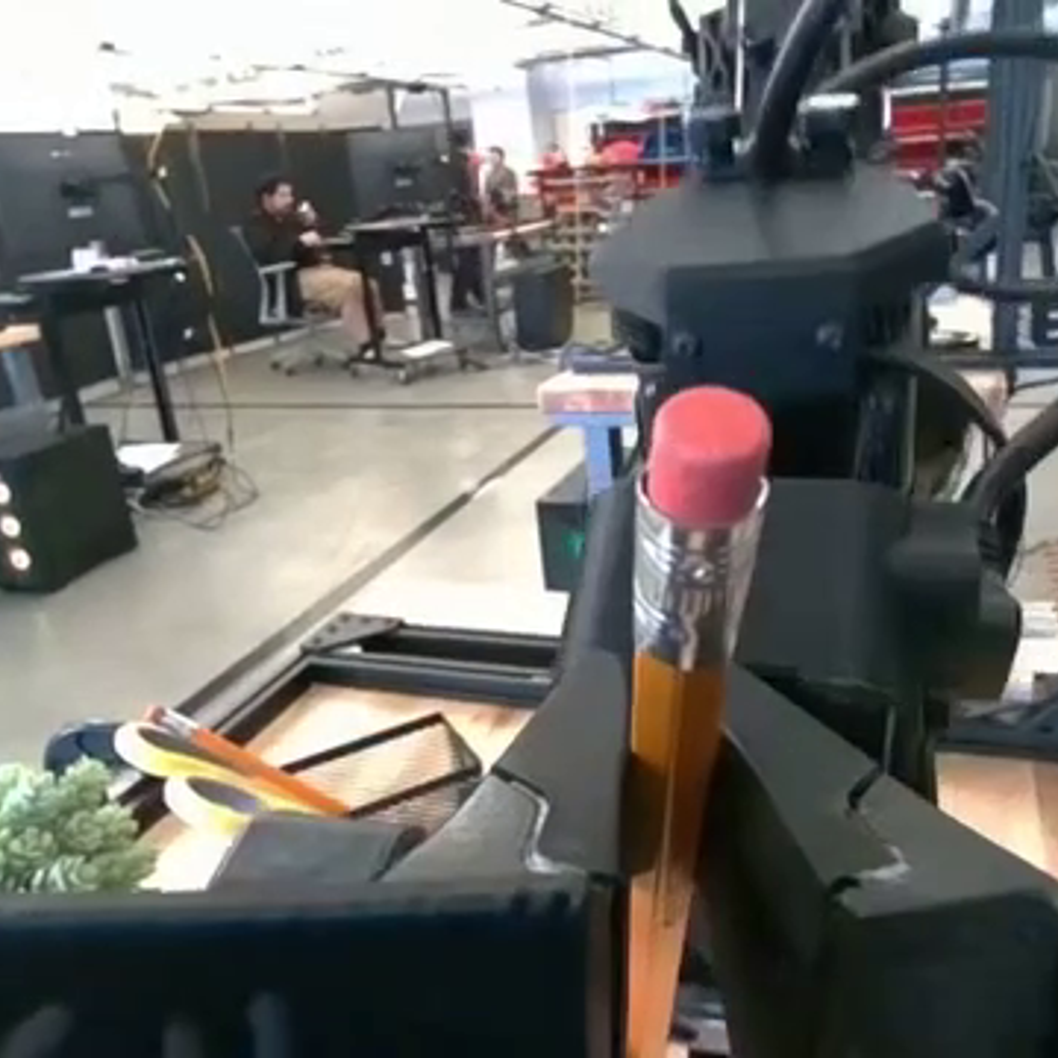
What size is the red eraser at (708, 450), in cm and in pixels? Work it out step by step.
Real span ≈ 1.0 cm
Opposite edges: (693, 526), (722, 388)
Span in pixels = sqrt((722 - 693)^2 + (526 - 388)^2) = 141 px
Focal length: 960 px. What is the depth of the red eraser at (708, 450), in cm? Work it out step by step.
Distance = focal length * real span / span in pixels = 960 * 1.0 / 141 = 6.8 cm
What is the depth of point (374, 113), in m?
4.95
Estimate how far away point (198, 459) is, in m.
4.03
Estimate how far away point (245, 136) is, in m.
4.82
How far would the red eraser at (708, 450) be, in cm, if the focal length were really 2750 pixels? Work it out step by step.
Distance = focal length * real span / span in pixels = 2750 * 1.0 / 141 = 19.5 cm
